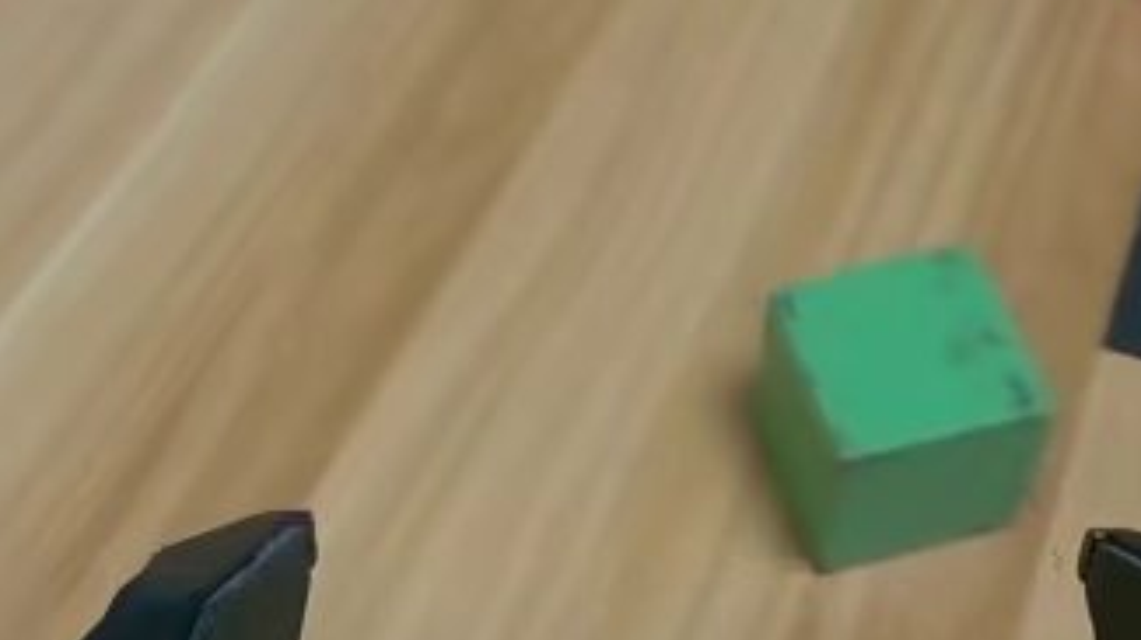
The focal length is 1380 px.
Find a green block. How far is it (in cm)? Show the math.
Pixel: (901, 407)
Edges: (862, 262), (938, 542)
Size in the image = sqrt((938 - 862)**2 + (542 - 262)**2) = 290 px
Real size ~ 5.3 cm
Depth = focal length * real size / size in the image = 1380 * 5.3 / 290 = 25.2 cm
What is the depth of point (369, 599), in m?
0.259
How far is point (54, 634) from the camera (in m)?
0.258
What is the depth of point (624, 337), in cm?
29.0
